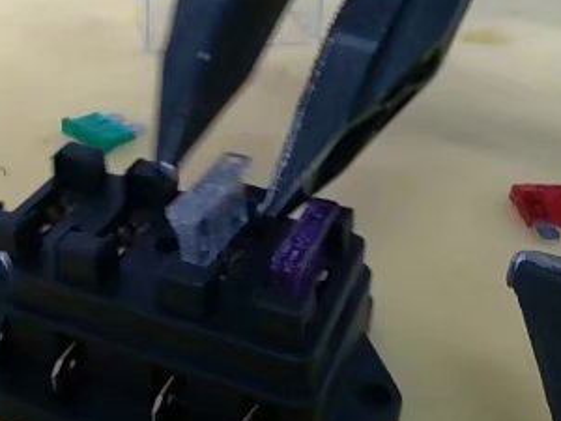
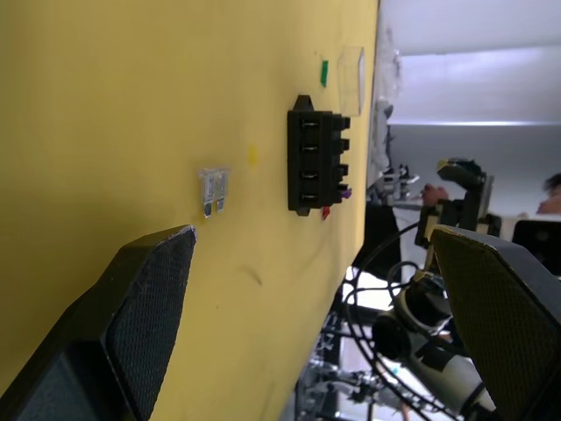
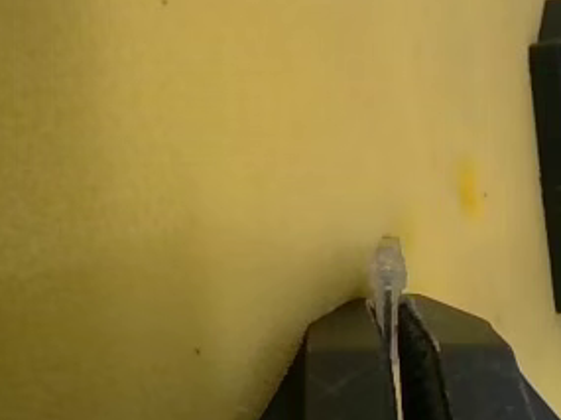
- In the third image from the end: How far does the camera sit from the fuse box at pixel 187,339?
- About 11.7 centimeters.
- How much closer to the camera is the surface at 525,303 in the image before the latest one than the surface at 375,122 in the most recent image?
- 5.1 centimeters.
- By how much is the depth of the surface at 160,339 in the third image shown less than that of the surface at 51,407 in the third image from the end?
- 5.3 centimeters.
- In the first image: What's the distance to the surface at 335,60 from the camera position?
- About 12.1 centimeters.
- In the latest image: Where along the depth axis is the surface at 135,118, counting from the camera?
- About 7.4 centimeters.
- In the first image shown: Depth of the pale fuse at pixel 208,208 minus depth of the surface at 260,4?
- About -2.3 centimeters.
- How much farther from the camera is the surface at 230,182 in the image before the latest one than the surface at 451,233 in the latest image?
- 2.1 centimeters.
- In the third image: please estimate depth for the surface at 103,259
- About 6.9 centimeters.
